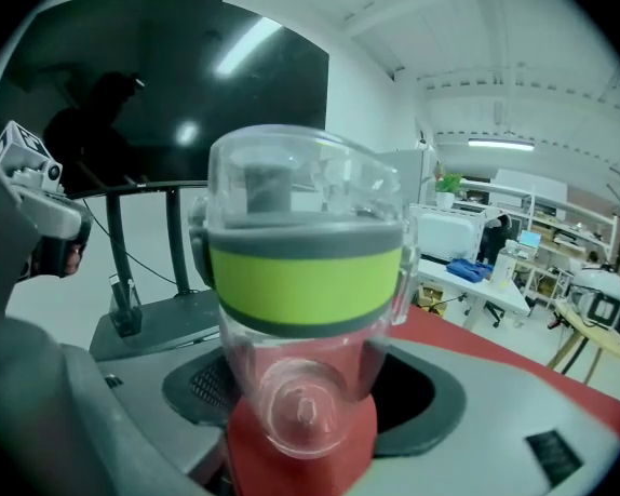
<question>Does the camera see pixel (366, 405) at a greater distance than pixel (344, 119)? Yes or no?</question>
<answer>no</answer>
<question>I need to know which of pixel (446, 267) and pixel (367, 117) is farther from the camera. Tell me briefly.</question>
<answer>That would be pixel (367, 117).</answer>
<question>distance from camera to pixel (448, 160)? Give it in cm. Tell me briefly.</question>
<answer>301 cm from the camera.</answer>
<question>What's the z-distance of pixel (447, 155) from the camera? Give it in cm. Tell me briefly.</question>
<answer>About 293 cm from the camera.</answer>
<question>is pixel (433, 296) further away than 300 cm from cam
Yes or no?</question>
<answer>no</answer>
